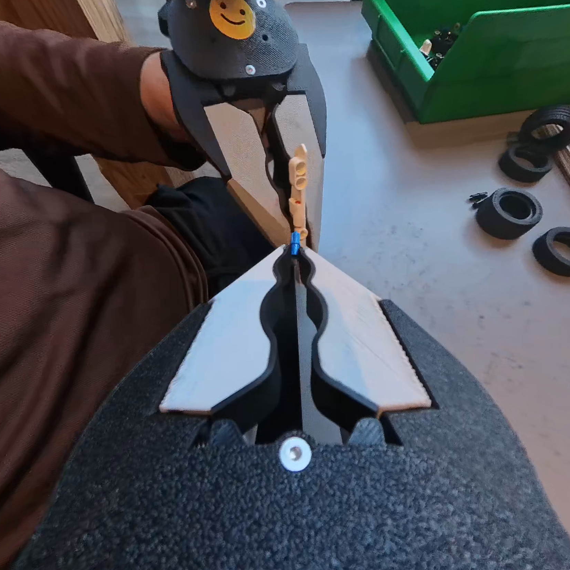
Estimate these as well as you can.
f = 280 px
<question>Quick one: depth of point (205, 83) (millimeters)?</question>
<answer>Estimated at 152mm.</answer>
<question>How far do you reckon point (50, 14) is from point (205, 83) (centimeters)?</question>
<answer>Somewhere around 62.9cm.</answer>
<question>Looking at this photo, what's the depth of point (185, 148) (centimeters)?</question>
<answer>Depth: 27.5cm.</answer>
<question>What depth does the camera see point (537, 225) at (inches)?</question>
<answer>Maybe 9.5in.</answer>
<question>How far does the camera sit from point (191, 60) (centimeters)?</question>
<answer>14.6cm, roughly.</answer>
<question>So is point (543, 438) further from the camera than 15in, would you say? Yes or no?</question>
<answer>no</answer>
